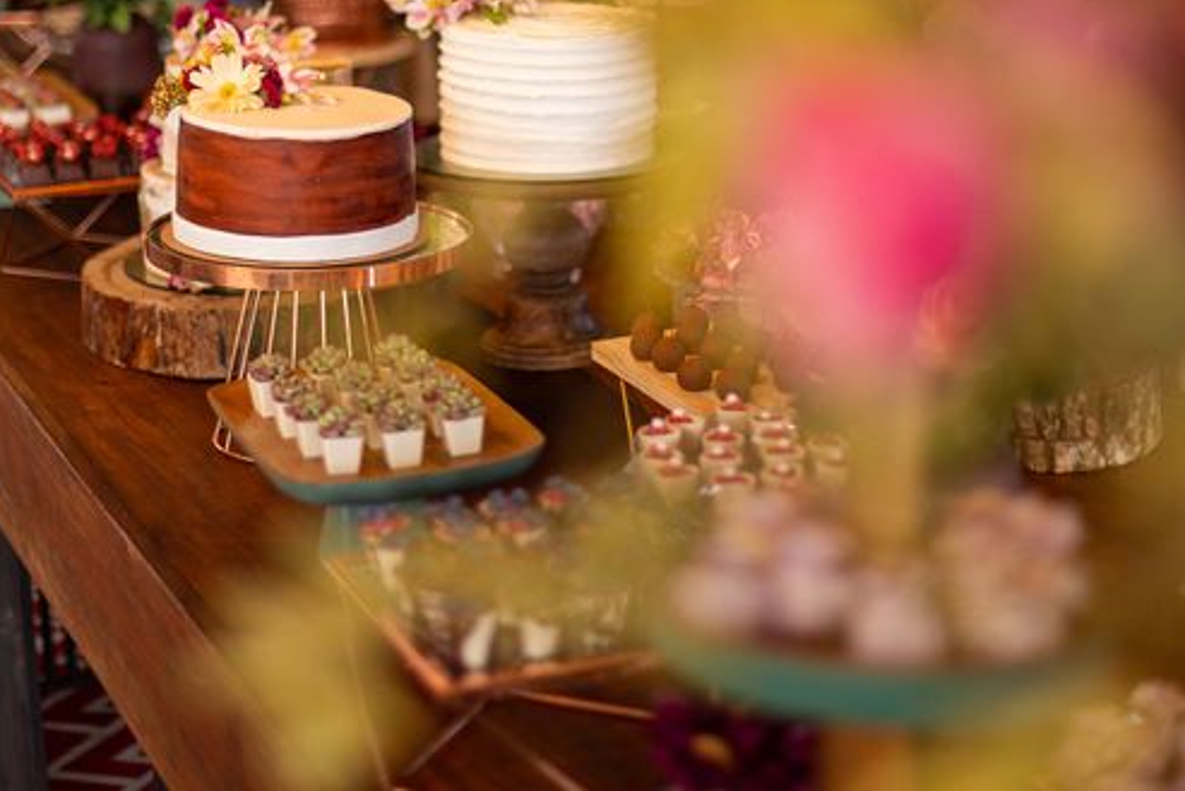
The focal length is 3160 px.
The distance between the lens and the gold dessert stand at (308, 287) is 2.69 m.
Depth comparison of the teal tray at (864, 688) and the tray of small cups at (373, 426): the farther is the tray of small cups.
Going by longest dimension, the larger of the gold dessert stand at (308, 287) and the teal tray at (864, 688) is the gold dessert stand.
